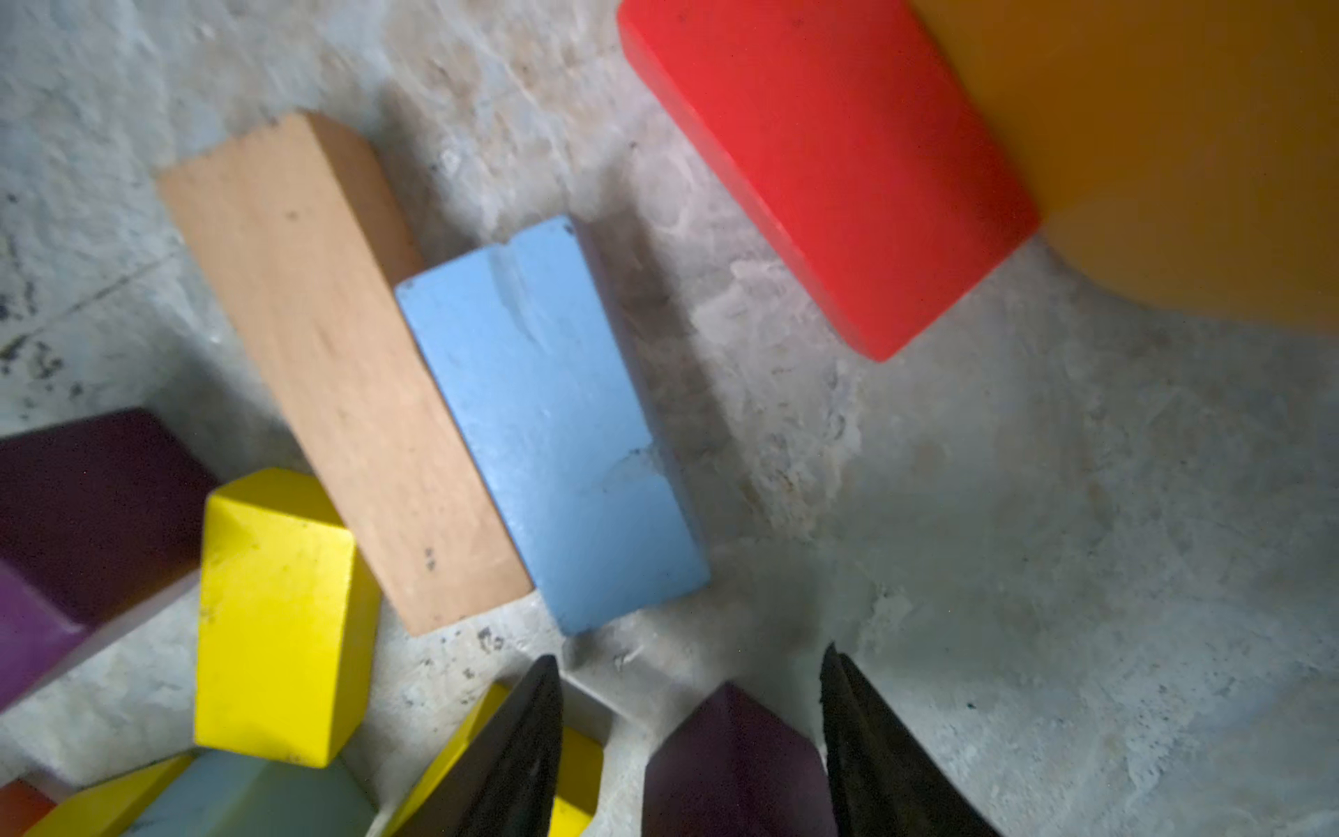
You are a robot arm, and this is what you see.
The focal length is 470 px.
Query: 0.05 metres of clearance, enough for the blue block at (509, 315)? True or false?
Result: True
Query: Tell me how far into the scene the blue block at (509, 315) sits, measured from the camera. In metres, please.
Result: It's roughly 0.069 metres from the lens.
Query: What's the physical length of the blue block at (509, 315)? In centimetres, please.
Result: Approximately 5.9 centimetres.
